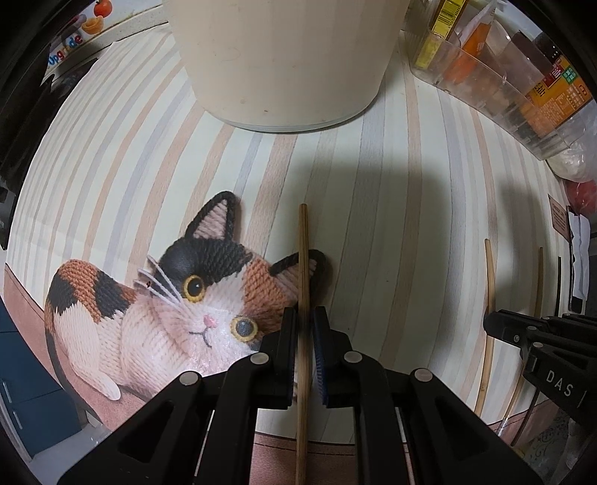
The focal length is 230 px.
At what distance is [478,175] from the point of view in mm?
149

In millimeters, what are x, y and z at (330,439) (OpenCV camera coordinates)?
(21, 126, 118)

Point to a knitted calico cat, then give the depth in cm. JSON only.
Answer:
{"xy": [179, 310], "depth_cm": 12.7}

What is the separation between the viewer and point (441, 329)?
5.11 inches

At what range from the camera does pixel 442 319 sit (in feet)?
0.43

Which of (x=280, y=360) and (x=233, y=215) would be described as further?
(x=233, y=215)

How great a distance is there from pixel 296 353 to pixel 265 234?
73 millimetres

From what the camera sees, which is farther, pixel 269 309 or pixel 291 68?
pixel 269 309

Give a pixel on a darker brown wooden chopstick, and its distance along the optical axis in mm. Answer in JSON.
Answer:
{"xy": [303, 261], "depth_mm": 133}

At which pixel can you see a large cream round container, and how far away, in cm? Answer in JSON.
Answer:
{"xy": [284, 60], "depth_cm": 8.2}

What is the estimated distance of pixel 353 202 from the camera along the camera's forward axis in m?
0.14

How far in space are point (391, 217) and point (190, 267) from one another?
13.2 centimetres

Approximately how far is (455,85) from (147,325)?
0.35 metres

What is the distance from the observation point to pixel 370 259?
135 millimetres

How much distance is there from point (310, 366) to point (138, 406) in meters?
0.14

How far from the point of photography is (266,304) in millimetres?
130

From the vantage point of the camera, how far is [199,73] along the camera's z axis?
0.10 meters

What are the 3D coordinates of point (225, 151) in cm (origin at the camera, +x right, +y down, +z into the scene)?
(-5.2, -7.2, 14.3)

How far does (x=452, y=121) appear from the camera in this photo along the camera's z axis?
0.513 feet

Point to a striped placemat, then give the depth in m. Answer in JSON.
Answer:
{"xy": [392, 194], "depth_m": 0.142}
